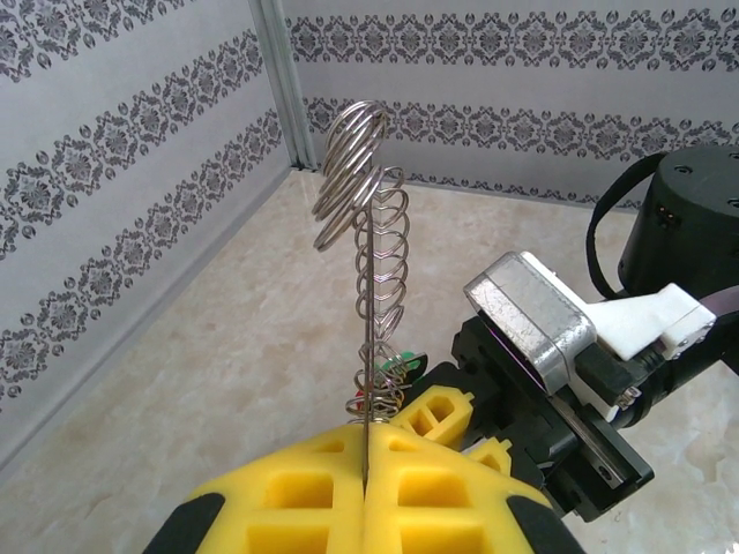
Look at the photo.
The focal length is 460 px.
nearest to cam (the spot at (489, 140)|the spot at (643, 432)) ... spot at (643, 432)
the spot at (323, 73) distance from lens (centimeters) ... 78
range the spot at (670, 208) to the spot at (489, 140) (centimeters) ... 60
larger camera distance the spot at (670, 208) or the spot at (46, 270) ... spot at (46, 270)
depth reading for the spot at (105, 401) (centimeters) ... 53
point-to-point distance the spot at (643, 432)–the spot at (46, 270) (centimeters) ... 65
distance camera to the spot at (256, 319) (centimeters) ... 59
